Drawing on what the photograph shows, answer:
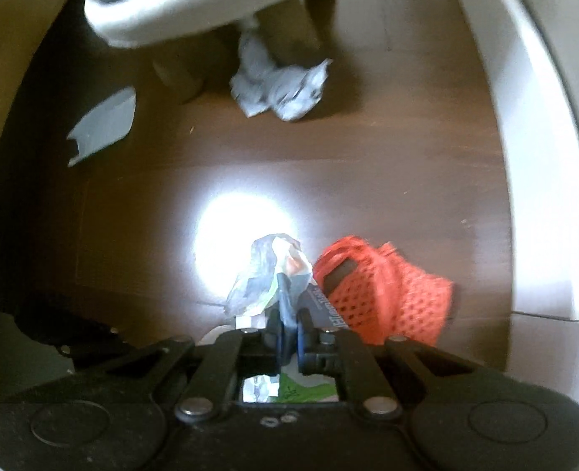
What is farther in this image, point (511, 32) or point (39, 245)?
point (39, 245)

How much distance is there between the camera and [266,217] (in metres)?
0.284

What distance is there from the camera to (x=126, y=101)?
359mm

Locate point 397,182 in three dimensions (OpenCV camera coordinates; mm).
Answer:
(95, -47, 261)

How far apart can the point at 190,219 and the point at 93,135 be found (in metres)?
0.227

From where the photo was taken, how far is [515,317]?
0.210 metres

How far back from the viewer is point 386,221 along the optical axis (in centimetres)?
25.7

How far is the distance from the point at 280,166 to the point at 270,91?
76 mm

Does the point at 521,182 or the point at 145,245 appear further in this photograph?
the point at 145,245

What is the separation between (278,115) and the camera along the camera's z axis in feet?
0.986

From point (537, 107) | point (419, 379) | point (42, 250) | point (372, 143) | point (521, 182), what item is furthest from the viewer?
point (42, 250)

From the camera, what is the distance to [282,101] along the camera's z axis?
0.906 feet

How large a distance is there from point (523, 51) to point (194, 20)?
261 millimetres

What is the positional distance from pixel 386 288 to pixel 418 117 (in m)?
0.169

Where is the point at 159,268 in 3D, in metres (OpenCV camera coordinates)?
(-0.136, 0.034, 0.305)

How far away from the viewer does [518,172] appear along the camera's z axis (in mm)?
207

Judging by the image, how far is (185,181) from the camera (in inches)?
12.36

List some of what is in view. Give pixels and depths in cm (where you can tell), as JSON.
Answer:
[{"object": "crinkled plastic wrapper", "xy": [270, 278]}, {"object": "crumpled grey-white paper", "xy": [284, 87], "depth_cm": 27.4}, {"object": "flat pale scrap", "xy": [102, 129], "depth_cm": 36.1}, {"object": "mesh bag", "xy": [385, 293]}]
